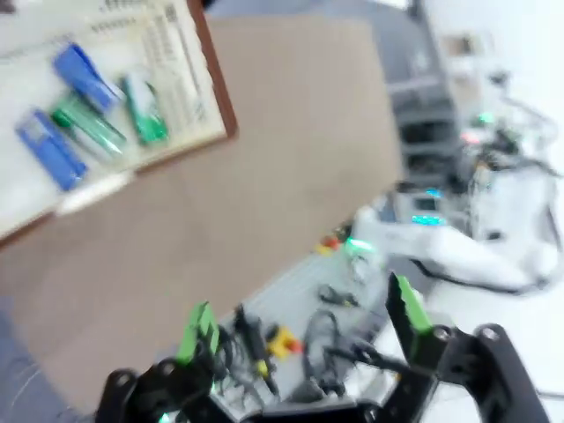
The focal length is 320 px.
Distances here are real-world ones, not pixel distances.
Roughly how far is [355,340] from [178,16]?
3.975ft

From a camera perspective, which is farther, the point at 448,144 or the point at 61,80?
the point at 448,144

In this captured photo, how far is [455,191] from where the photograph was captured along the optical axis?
9.278 ft

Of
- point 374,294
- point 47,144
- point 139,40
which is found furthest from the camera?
point 374,294

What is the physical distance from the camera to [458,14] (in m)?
3.167

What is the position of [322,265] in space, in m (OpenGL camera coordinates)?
(0.131, -0.162, -1.048)

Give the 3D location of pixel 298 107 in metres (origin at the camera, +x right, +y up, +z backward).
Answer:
(0.038, 0.266, -0.743)

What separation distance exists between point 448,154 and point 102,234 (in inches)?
106.43

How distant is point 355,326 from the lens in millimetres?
1211

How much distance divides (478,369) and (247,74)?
668 millimetres

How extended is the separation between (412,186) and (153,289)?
9.272 ft

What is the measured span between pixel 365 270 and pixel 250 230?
2.122ft

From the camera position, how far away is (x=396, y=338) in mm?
1264

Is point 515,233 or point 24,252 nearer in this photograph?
point 24,252

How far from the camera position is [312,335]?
1.030m

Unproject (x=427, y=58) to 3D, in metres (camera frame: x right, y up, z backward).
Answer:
(2.014, 2.197, -3.740)

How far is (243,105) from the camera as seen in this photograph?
633mm

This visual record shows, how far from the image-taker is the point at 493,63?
317.0 cm

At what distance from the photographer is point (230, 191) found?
62.9 centimetres

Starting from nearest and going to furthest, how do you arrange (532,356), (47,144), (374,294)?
(47,144)
(374,294)
(532,356)

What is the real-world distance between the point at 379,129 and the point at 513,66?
12.030 feet

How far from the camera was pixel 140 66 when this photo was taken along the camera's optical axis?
1.555ft
